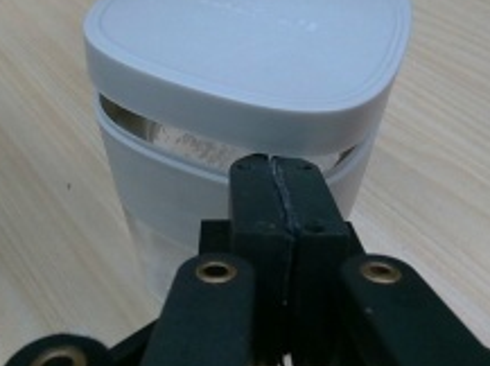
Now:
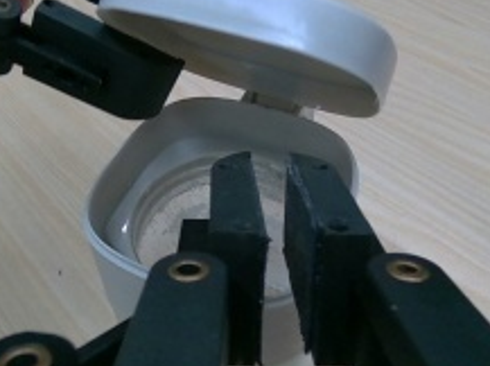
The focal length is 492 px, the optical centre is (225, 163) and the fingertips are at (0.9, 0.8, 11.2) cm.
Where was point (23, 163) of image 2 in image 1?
[29, 77]
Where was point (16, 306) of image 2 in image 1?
[24, 217]
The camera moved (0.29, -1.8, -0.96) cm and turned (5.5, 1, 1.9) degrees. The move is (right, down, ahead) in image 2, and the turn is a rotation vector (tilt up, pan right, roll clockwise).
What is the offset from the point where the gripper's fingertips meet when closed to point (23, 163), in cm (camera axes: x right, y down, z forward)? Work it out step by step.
In image 1: (29, 77)
Lens distortion: small
Corrected for the turn = (29, 77) rotated by (-5.5, -1, -1.9) degrees = (19, 131)
Shift in y = 131 - 163 = -32 px
Pixels from centre = 131 - 163 = -32 px
Depth = (focal length × move down - pixels from centre × move ahead) / shift = (492 × (-1.8) - (-32) × (-0.96)) / (-32) = (-885.6 - 30.72) / (-32) = -916.32 / (-32) = 28.6 cm
Right of the camera = (x - centre x) × depth / focal length = (23 - 225) × 28.6 / 492 = -11.7 cm
Down from the camera = (y - centre y) × depth / focal length = (163 - 163) × 28.6 / 492 = 0.0 cm
Offset = (right, down, depth) - fingertips = (-11.7, 0.0, 28.6) - (0.9, 0.8, 11.2) = (-12.6, -0.8, 17.4) cm
Between the fingers? no
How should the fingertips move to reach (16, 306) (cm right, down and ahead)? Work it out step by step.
In image 1: (24, 217)
Lens distortion: small
Corrected for the turn = (24, 217) rotated by (-5.5, -1, -1.9) degrees = (13, 273)
Shift in y = 273 - 306 = -33 px
Pixels from centre = 273 - 163 = 110 px
Depth = (focal length × move down - pixels from centre × move ahead) / shift = (492 × (-1.8) - 110 × (-0.96)) / (-33) = (-885.6 - (-105.6)) / (-33) = -780 / (-33) = 23.6 cm
Right of the camera = (x - centre x) × depth / focal length = (16 - 225) × 23.6 / 492 = -10.0 cm
Down from the camera = (y - centre y) × depth / focal length = (306 - 163) × 23.6 / 492 = 6.9 cm
Offset = (right, down, depth) - fingertips = (-10.0, 6.9, 23.6) - (0.9, 0.8, 11.2) = (-10.9, 6.1, 12.4) cm
Between the fingers? no
